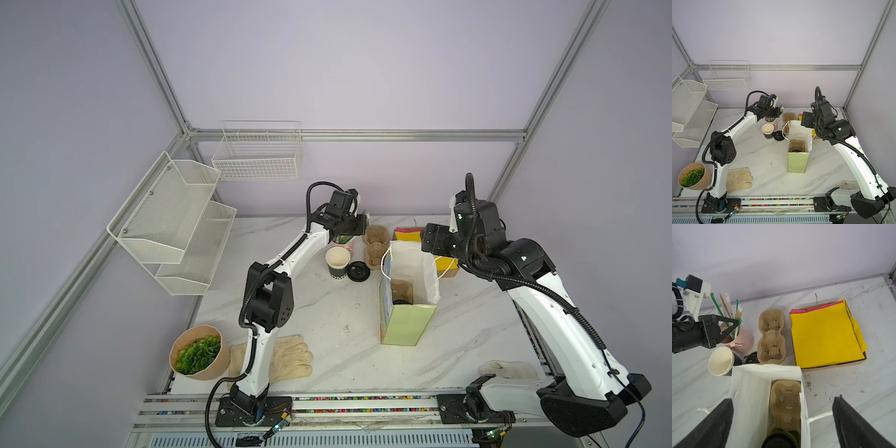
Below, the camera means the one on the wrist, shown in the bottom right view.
If you stretched a string from the takeout coffee located at (778, 439) straight to the spot at (750, 315), how long would it be? Measure in cm. Answer: ~45.6 cm
Can you tell how far the takeout coffee located at (778, 439) is from the camera? Measure in cm. Answer: ~27.9 cm
Let me know the depth of the empty brown moulded-pulp cup carrier located at (772, 336). Measure in cm. Answer: ~46.4 cm
Check whether the distance from the camera to the pink plastic cup located at (744, 340) is below 100 cm. (yes/no) Answer: yes
Less than 80 cm from the camera: is that where the spot at (686, 407) is? (yes/no) Answer: yes
how far away is the spot at (855, 262) from the camera in this shot
Measure in cm. Answer: ~49.9 cm
